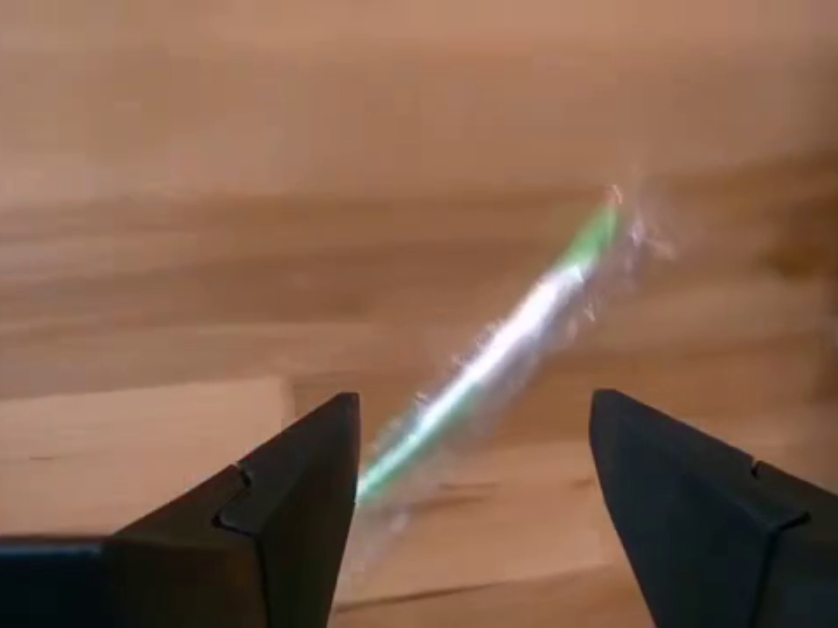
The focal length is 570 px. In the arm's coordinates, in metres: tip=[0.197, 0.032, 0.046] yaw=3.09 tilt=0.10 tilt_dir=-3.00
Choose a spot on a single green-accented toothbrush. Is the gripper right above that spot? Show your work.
Single green-accented toothbrush: pixel (500, 356)
Going straight down, the gripper lands at: (450, 312)
Offset right in the image ≈ 0.016 m
Offset up in the image ≈ -0.014 m
Image right, in the arm's axes = (cos(yaw), sin(yaw)) = (cos(3.09), sin(3.09)) = (-0.999, 0.052)
Image up, in the arm's axes = (-sin(yaw), cos(yaw)) = (-0.052, -0.999)
Move = offset right × image right + offset up × image up = 0.016 × (-0.999, 0.052) + (-0.014) × (-0.052, -0.999) = (-0.015, 0.015) m
Target = tip + move = (0.197, 0.032) + (-0.015, 0.015) = (0.182, 0.047) m
Length of the move = √((-0.015)² + 0.015²) = 0.021 m
Lined up (within 0.02 m)? 0.021 ≥ 0.02, so no
